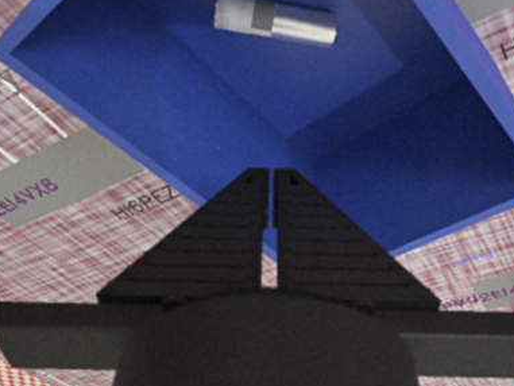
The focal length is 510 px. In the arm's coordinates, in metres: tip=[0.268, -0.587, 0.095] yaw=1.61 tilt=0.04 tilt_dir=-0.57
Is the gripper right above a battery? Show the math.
Battery: pixel (275, 20)
Spot straight below the gripper: (279, 28)
Error right in the picture ≈ -0.001 m
Error up in the picture ≈ 0.002 m
Picture right, in the arm's axes = (cos(yaw), sin(yaw)) = (cos(1.61), sin(1.61)) = (-0.039, 0.999)
Picture up, in the arm's axes = (-sin(yaw), cos(yaw)) = (-0.999, -0.039)
Move = error right × picture right + error up × picture up = -0.001 × (-0.039, 0.999) + 0.002 × (-0.999, -0.039) = (-0.002, -0.001) m
Goal = tip + move = (0.268, -0.587) + (-0.002, -0.001) = (0.266, -0.588) m
Distance to move = √((-0.002)² + (-0.001)²) = 0.002 m
Lined up (within 0.02 m)? 0.002 < 0.02, so yes
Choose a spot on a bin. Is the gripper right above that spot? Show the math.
Bin: pixel (273, 96)
Spot straight below the gripper: (279, 28)
Error right in the picture ≈ -0.002 m
Error up in the picture ≈ -0.046 m
Picture right, in the arm's axes = (cos(yaw), sin(yaw)) = (cos(1.61), sin(1.61)) = (-0.039, 0.999)
Picture up, in the arm's axes = (-sin(yaw), cos(yaw)) = (-0.999, -0.039)
Move = error right × picture right + error up × picture up = -0.002 × (-0.039, 0.999) + (-0.046) × (-0.999, -0.039) = (0.046, 0.000) m
Goal = tip + move = (0.268, -0.587) + (0.046, 0.000) = (0.314, -0.587) m
Distance to move = √(0.046² + 0.000²) = 0.046 m
Lined up (within 0.02 m)? 0.046 ≥ 0.02, so no
